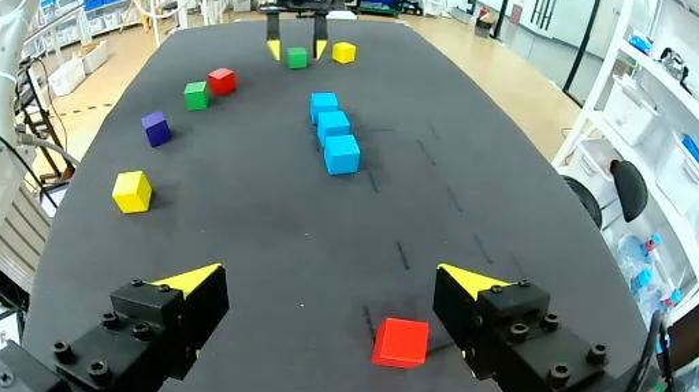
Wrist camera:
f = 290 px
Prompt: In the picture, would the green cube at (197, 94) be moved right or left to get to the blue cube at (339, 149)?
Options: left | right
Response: right

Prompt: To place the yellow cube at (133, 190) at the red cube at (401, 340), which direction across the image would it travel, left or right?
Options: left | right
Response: right

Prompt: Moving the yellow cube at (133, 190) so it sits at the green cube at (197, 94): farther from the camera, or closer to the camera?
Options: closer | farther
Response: farther

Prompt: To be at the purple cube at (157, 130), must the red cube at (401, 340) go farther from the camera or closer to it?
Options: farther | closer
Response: farther

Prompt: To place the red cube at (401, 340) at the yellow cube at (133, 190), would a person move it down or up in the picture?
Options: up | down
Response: up

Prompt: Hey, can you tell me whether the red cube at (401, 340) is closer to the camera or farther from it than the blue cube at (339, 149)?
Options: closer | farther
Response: closer

